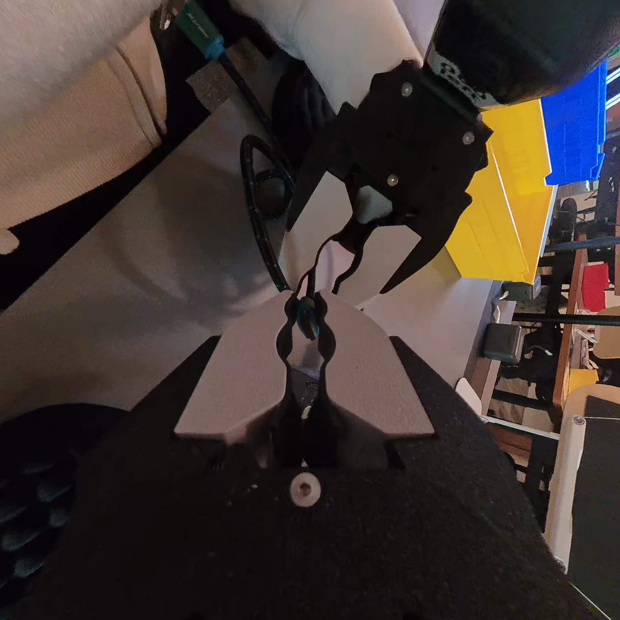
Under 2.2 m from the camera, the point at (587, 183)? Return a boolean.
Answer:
False
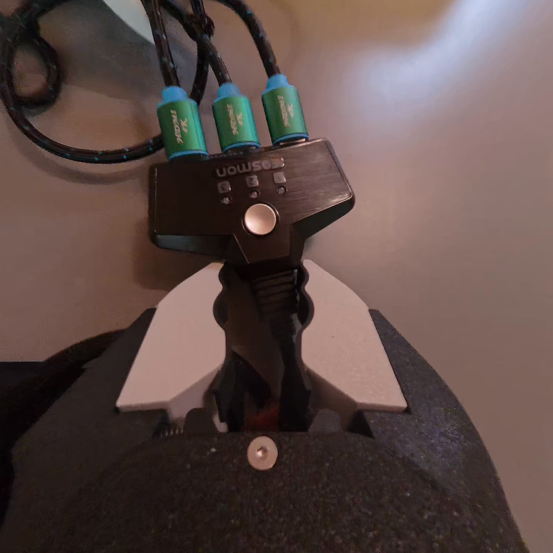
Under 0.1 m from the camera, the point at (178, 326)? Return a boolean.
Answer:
True
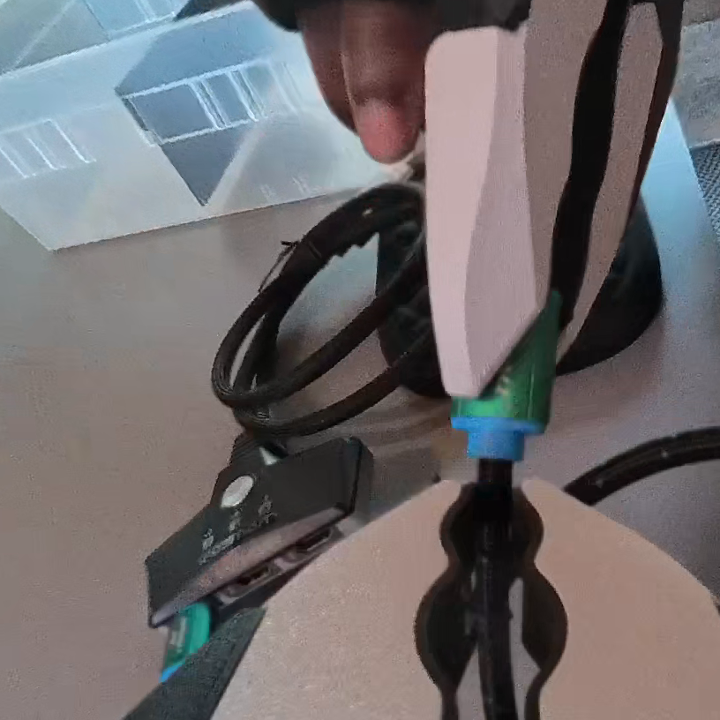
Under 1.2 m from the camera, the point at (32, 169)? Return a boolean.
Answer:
True
